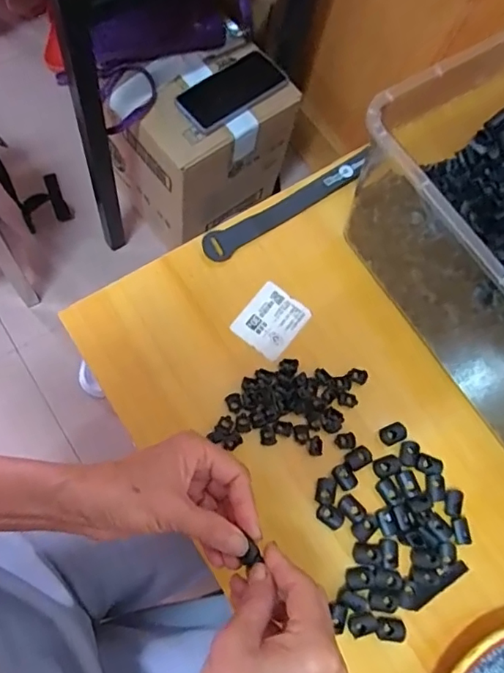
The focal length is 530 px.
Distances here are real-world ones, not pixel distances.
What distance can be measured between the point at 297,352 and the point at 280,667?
24.5 centimetres

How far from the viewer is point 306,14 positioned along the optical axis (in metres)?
0.844

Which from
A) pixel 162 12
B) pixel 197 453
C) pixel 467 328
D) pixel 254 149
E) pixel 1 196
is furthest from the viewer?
pixel 1 196

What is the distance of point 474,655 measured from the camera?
14.76 inches

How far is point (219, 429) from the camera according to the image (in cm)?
42.2

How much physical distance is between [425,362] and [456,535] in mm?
139

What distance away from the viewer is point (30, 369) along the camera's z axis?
0.915m

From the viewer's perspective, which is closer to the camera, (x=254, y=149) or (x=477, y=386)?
(x=477, y=386)

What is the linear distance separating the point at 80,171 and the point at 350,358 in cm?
84.8

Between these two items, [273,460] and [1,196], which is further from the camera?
[1,196]

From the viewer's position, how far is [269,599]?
0.307m

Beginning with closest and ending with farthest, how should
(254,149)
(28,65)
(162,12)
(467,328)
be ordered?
(467,328)
(162,12)
(254,149)
(28,65)

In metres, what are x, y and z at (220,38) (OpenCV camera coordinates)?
(-0.054, -0.481, 0.869)

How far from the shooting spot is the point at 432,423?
0.446 meters

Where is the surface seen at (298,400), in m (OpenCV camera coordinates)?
(0.037, 0.054, 0.438)

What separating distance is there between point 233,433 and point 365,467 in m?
0.109

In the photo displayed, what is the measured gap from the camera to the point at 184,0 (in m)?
0.773

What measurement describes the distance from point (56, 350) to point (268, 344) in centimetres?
60.2

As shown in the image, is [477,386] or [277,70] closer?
[477,386]

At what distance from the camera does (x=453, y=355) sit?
0.454m

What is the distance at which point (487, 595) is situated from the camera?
414 mm

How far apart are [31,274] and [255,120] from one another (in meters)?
0.515

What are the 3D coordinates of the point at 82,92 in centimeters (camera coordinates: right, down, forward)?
(-27.5, -39.2, 83.7)
